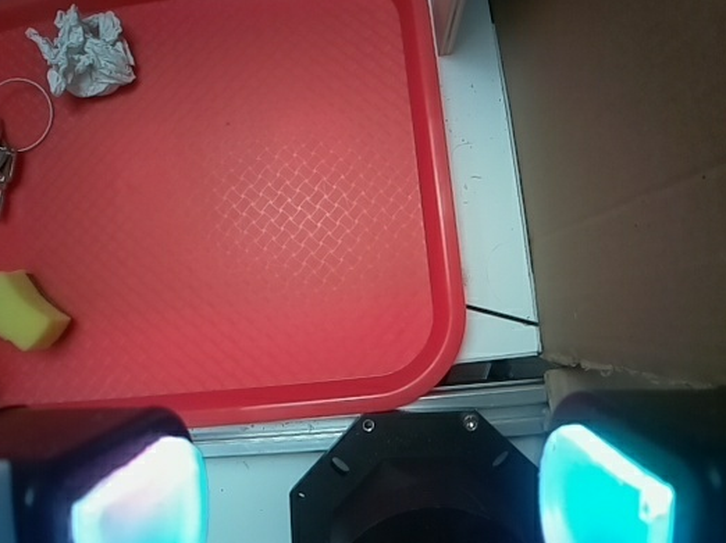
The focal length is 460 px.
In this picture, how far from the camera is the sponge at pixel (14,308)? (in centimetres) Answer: 28.0 centimetres
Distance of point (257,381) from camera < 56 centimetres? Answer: Yes
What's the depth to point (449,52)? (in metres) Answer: 0.314 metres
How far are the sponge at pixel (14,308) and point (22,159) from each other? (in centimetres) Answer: 11.6 centimetres
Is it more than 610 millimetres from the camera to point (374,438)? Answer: No
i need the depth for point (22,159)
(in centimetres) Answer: 31.8 centimetres
